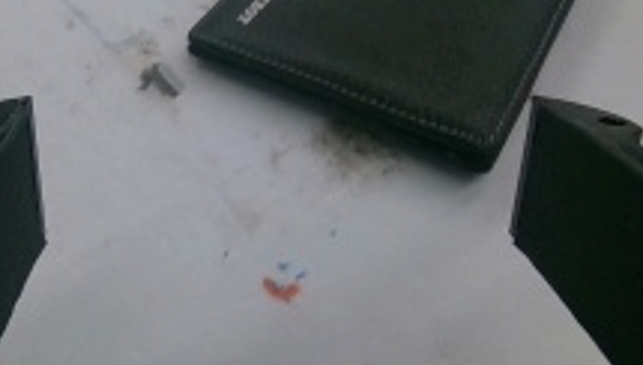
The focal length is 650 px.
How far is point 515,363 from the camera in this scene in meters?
0.160

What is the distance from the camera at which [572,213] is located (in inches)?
3.87

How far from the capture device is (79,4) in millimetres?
223

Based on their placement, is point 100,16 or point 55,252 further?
point 100,16

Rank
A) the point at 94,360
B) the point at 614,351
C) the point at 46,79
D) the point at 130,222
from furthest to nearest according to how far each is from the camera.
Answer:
the point at 46,79 > the point at 130,222 > the point at 94,360 > the point at 614,351

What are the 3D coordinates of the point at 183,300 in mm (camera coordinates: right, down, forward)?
(-35, 29, 162)

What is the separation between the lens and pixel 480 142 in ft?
0.588

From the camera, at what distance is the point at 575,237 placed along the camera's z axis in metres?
0.098

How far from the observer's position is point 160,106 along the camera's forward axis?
7.80 inches

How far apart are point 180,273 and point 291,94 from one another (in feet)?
0.227

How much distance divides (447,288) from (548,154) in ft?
0.242

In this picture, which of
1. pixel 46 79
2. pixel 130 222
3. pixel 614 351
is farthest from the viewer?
pixel 46 79

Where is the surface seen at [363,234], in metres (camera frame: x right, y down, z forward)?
(0.010, 0.014, 0.177)

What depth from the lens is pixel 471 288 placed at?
0.170m

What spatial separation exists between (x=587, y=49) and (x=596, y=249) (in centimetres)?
14.9

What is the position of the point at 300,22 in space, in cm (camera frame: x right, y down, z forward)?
(-0.7, -5.0, 20.3)

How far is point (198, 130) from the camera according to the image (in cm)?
19.3

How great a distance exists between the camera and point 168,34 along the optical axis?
21.7 centimetres

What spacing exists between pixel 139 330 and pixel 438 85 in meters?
0.105

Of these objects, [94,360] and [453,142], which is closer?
[94,360]

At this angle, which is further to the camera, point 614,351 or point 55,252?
point 55,252

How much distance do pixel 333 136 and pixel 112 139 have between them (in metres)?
0.066

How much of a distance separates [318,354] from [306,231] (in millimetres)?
33
